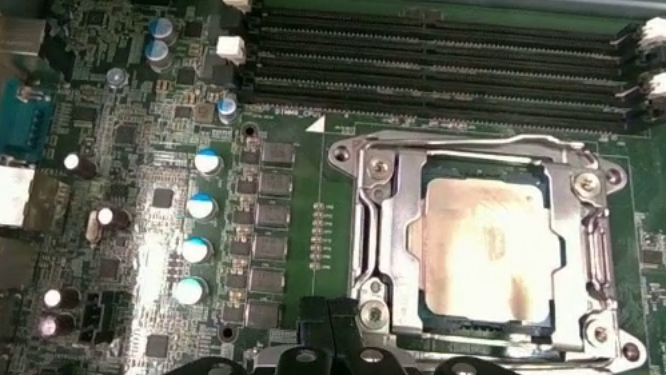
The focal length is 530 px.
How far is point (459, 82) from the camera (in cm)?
18.9
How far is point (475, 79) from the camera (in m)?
0.189
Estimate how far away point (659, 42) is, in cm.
18.1
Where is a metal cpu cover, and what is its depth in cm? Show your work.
Location: (505, 252)
Endpoints: (351, 252), (611, 259)
Span in pixels = sqrt((611 - 351)^2 + (259 - 252)^2) = 260 px
Real span ≈ 8.3 cm
Depth = focal length * real span / span in pixels = 530 * 8.3 / 260 = 16.9 cm
